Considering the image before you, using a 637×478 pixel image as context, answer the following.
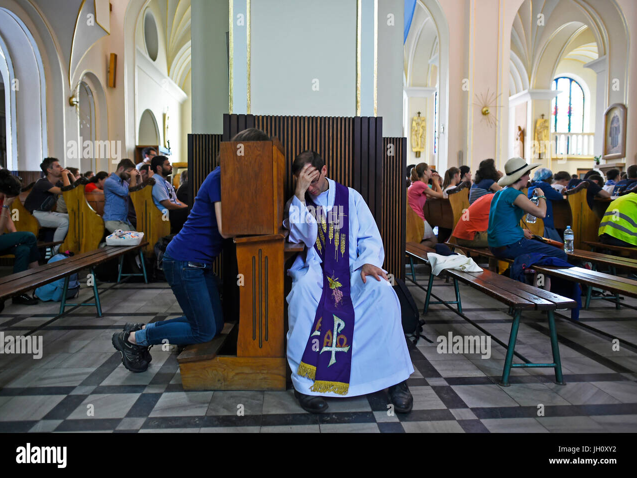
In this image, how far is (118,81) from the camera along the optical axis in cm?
1201

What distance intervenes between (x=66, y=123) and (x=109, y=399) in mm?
9053

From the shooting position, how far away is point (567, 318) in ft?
13.6

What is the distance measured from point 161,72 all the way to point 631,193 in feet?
48.9

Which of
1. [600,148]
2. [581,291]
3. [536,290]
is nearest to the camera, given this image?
[536,290]

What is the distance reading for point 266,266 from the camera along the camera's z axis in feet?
8.60

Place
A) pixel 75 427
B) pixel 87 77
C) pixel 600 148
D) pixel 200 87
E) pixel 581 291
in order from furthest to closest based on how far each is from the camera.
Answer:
pixel 600 148, pixel 87 77, pixel 200 87, pixel 581 291, pixel 75 427

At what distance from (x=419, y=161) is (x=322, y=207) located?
51.4ft

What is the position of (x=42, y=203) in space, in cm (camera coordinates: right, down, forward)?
(-332, -42, 561)

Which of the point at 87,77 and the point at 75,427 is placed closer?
the point at 75,427

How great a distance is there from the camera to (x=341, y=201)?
3.04 m

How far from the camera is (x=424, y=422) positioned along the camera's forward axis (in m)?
2.27

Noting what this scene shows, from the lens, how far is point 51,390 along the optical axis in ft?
8.54

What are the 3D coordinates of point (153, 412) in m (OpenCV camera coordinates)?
(-0.82, 0.87, 2.34)

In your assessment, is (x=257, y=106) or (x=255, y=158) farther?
(x=257, y=106)

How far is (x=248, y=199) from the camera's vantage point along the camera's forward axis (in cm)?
254

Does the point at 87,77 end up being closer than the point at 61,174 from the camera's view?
No

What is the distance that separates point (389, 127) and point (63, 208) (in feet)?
13.5

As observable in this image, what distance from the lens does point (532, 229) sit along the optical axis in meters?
5.55

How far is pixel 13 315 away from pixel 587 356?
4.65m

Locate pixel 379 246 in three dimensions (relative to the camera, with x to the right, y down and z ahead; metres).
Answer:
(0.38, 0.04, 2.91)

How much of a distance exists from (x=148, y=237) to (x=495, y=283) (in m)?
4.39
